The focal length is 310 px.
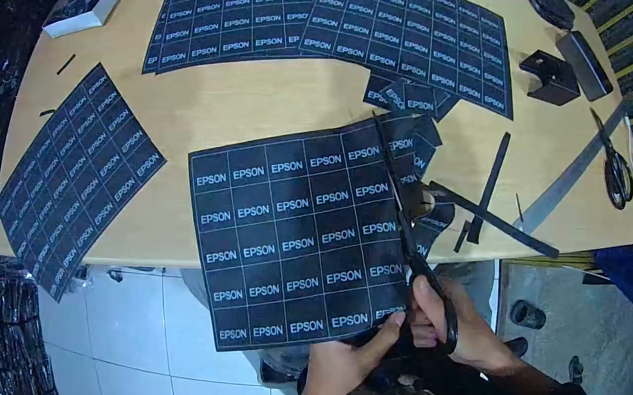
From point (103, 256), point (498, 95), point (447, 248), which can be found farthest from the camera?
point (103, 256)

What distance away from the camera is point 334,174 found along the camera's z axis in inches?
12.20

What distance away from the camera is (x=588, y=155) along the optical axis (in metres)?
0.351

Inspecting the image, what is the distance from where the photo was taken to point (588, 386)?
3.420ft

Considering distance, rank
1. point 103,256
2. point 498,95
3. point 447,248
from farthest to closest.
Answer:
point 103,256, point 498,95, point 447,248

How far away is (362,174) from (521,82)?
302 mm

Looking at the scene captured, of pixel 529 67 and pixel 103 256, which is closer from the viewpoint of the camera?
pixel 529 67

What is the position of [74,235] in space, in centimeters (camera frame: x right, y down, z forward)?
(-30.1, 3.9, 28.5)

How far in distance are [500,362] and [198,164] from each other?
371mm

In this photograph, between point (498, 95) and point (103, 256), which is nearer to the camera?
point (498, 95)

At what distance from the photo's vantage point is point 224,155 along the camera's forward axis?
311 mm

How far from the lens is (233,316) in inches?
11.15

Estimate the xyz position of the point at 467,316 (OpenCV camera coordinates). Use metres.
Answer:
(0.136, 0.105, 0.234)

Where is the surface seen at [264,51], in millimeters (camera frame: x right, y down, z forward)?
(-63, -176, 331)

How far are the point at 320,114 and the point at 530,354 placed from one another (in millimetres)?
1497

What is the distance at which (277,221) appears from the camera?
0.989 ft

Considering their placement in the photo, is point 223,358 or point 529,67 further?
point 223,358

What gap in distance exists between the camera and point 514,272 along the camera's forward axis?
1108 mm

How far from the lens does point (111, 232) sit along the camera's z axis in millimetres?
946

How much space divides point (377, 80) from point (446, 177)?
138 mm

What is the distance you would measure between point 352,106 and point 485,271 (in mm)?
544

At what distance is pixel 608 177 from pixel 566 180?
0.462 feet

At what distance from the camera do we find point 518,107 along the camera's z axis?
348 mm
